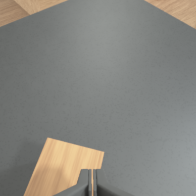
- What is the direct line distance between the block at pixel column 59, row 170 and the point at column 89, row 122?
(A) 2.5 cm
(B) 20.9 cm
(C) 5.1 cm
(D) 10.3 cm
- (D)
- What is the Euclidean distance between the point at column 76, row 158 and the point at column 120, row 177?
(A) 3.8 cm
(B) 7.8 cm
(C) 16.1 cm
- (B)
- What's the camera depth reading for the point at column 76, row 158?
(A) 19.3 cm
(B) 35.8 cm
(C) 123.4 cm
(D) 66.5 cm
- (A)
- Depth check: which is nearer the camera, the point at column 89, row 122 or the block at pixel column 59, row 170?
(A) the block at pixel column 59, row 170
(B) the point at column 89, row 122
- (A)
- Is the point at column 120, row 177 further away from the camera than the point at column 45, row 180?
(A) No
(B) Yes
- (B)
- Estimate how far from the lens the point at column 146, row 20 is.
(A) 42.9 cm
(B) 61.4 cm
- (A)
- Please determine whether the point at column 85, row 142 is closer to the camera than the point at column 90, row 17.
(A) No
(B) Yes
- (B)
